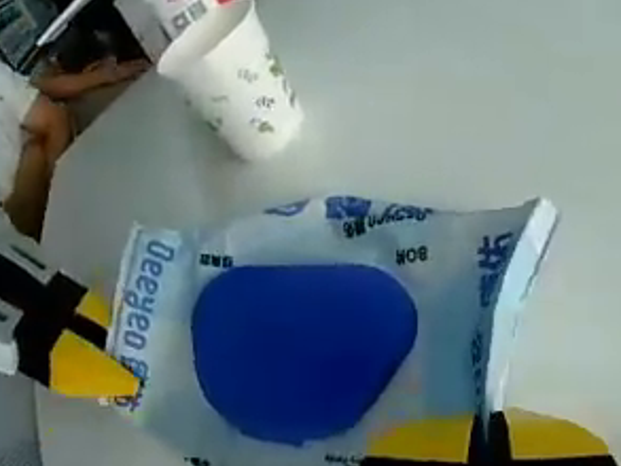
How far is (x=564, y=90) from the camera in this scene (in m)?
0.19

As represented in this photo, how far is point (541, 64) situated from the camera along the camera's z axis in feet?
0.67

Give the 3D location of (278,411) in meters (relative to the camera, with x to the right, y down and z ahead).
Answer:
(-0.016, 0.066, 0.161)

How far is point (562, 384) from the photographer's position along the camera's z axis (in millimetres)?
120

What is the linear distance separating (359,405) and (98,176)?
0.36 metres

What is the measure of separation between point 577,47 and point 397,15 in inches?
5.80

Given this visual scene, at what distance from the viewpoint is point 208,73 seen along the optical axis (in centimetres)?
21.4

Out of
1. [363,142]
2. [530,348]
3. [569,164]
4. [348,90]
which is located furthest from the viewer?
[348,90]

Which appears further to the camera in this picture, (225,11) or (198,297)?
(225,11)

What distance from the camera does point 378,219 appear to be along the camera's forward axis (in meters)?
0.18

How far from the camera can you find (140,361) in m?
0.21

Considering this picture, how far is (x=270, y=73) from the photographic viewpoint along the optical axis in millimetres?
235

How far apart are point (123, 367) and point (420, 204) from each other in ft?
0.53

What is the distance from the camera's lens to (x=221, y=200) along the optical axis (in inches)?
10.54

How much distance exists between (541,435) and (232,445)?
0.418ft

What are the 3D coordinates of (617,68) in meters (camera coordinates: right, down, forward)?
(0.149, -0.085, 0.176)

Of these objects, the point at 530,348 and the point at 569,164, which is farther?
the point at 569,164

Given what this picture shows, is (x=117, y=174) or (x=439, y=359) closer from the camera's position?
(x=439, y=359)

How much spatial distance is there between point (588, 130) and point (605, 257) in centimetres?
6.7

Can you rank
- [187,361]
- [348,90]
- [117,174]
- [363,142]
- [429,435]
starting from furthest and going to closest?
1. [117,174]
2. [348,90]
3. [363,142]
4. [187,361]
5. [429,435]

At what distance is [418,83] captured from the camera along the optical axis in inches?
9.49

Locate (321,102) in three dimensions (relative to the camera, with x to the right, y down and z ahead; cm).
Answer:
(0.4, -8.1, 27.6)

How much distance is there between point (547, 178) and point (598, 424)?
102 millimetres
